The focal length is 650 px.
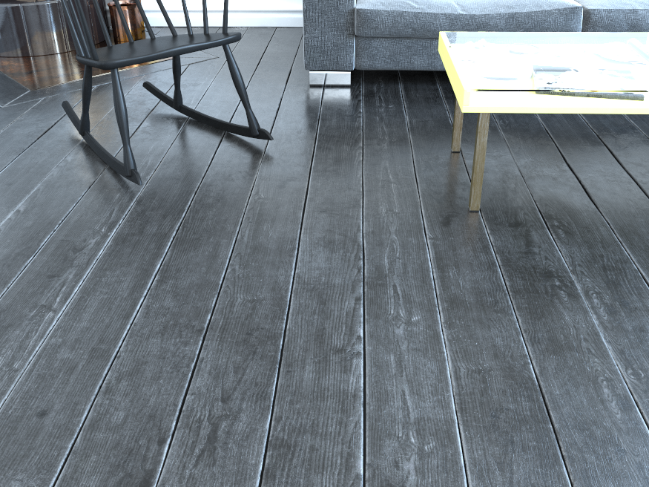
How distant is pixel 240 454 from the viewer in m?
1.19

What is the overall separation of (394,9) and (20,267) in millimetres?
1795

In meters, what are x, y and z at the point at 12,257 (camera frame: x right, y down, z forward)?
(-0.82, 0.04, 1.73)

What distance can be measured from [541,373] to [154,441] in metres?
0.76

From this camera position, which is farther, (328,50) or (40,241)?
(328,50)

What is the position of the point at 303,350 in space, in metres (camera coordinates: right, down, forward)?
(-0.04, 0.22, 1.42)

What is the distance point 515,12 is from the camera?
2655mm

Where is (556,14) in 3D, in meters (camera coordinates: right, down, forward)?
(0.97, -0.95, 2.64)

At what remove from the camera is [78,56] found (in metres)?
2.11

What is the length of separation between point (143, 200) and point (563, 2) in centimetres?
190

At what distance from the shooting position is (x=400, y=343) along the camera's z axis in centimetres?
143

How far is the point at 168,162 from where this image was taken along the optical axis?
7.29ft

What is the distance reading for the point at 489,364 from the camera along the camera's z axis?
4.51 ft

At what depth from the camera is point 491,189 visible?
2.03 metres

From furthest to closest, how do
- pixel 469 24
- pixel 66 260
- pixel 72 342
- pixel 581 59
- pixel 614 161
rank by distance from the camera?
1. pixel 581 59
2. pixel 469 24
3. pixel 614 161
4. pixel 66 260
5. pixel 72 342

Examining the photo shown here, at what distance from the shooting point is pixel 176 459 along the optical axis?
1182mm

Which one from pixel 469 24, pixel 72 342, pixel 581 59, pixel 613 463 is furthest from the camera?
pixel 581 59

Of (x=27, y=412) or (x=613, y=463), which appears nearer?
(x=613, y=463)

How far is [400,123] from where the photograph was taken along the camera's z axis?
2.51 metres

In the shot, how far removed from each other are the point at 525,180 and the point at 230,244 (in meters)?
0.97

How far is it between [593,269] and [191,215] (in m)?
1.11

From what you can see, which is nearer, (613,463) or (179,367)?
(613,463)

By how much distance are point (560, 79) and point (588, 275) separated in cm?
886
